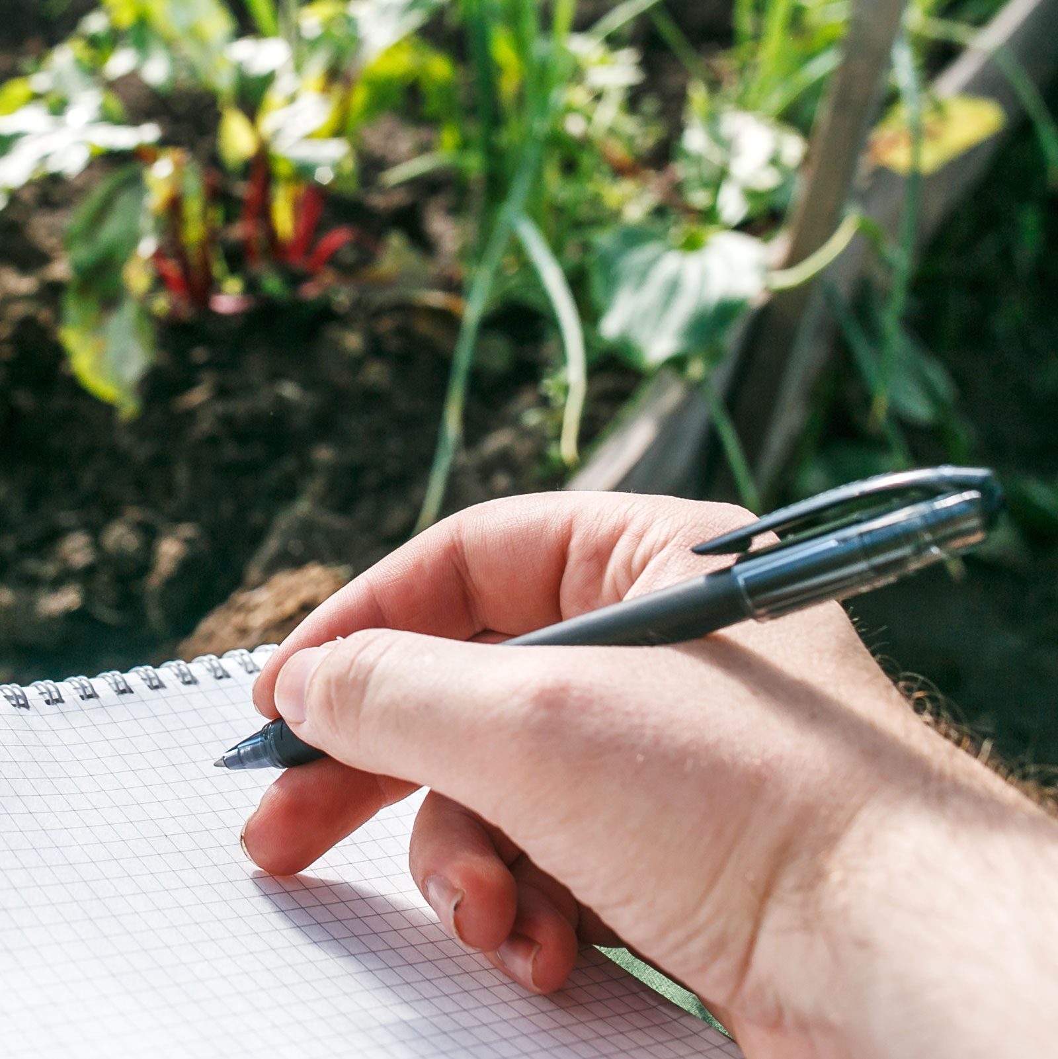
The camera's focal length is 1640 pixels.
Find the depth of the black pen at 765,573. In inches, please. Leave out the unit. 10.6
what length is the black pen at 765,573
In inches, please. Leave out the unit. 5.3
